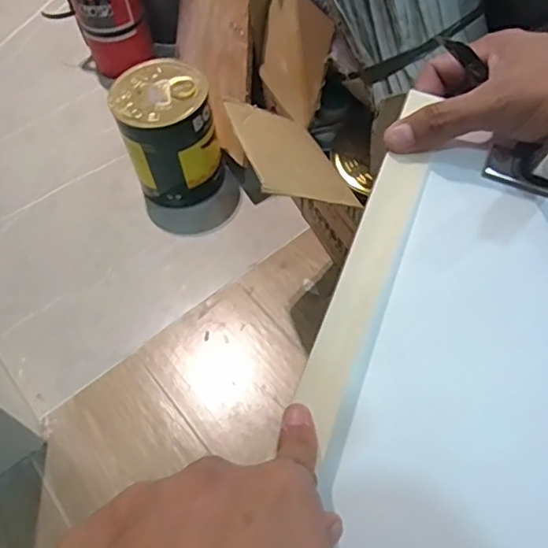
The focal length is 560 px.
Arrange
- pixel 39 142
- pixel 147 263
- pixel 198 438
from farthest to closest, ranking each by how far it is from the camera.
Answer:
pixel 39 142, pixel 147 263, pixel 198 438

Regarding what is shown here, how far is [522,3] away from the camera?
763 millimetres

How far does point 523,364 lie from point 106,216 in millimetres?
875

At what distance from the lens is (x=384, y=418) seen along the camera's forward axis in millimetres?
275

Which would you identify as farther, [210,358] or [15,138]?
[15,138]

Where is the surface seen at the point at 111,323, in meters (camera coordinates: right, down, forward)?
(-0.269, 0.081, 0.930)

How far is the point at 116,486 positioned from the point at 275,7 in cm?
71.4

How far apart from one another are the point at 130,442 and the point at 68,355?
0.18 metres

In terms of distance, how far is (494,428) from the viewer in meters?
0.27

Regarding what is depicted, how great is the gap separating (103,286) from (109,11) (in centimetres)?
56.3

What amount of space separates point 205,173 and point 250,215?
109mm

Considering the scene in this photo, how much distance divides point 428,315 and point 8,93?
122.4cm

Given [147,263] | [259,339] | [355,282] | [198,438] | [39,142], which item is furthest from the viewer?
[39,142]

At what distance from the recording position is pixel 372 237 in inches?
11.96

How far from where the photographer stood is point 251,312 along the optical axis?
0.93 m

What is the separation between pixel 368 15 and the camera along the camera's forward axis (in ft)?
2.07

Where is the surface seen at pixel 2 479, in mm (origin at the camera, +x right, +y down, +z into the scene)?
(-376, 284, 780)

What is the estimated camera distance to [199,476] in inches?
6.70

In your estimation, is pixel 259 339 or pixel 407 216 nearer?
pixel 407 216

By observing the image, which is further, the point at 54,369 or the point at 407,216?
the point at 54,369

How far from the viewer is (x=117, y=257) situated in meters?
0.99

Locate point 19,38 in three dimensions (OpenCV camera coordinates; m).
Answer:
(-0.577, -0.535, 1.277)

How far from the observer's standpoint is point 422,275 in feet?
0.97
